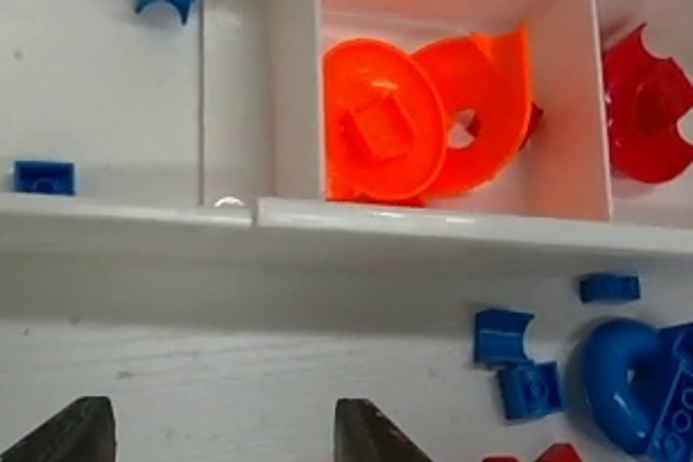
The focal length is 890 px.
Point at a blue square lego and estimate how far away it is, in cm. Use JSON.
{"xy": [35, 177], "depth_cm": 24.1}
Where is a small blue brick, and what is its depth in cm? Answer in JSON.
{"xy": [528, 386], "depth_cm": 27.2}
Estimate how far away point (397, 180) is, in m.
0.256
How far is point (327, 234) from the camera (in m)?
0.208
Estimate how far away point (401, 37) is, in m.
0.282
